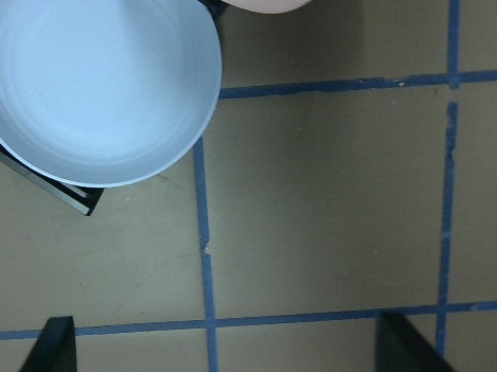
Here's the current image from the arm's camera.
the plate at (93, 63) vertical alignment error from the tool axis, hand camera (inches; use signs: + is down) ... -4.0
the plate at (93, 63) ahead of fingertips along the gripper's pointing direction (inches) ... 11.1
lateral correction for the plate at (93, 63) (inches; count right as positive) ... -3.6
